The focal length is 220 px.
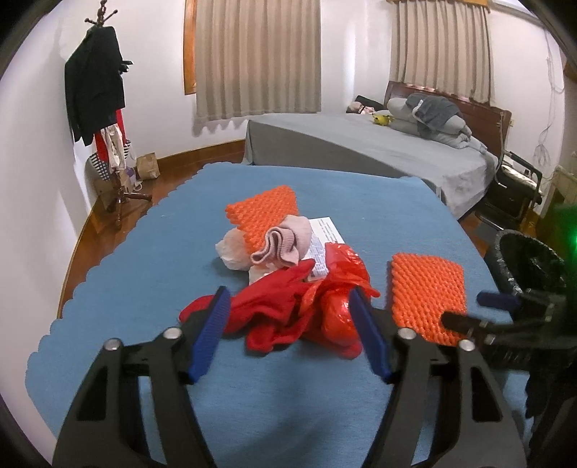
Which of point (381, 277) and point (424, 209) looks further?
point (424, 209)

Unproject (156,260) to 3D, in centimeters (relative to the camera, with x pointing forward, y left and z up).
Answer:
(26.1, 18.2, -3.3)

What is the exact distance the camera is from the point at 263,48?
69.74 inches

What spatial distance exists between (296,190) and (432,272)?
285 mm

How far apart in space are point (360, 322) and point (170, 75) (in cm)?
251.2

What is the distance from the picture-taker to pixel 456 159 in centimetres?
99.1

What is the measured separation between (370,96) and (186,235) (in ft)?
11.728

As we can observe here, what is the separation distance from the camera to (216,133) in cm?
217.1

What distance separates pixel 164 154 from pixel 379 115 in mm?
2270

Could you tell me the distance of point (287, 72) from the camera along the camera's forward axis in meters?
2.090

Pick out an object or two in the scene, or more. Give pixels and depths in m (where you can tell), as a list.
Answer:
- red plastic bag [339,292]: 0.158 m
- black chair [511,194]
- coat rack [102,12]
- pink cloth [284,241]: 0.191 m
- red cloth [267,313]: 0.155 m
- grey bed [379,154]: 0.894 m

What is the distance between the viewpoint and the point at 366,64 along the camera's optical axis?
8.353ft

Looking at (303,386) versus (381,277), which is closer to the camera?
(303,386)

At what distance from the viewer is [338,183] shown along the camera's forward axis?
17.65 inches

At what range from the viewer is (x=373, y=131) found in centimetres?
135.5

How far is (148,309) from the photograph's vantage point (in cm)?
19.7

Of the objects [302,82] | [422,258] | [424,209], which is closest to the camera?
[422,258]

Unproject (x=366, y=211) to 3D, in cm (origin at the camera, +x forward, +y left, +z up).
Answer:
(35.8, -12.8, 4.2)
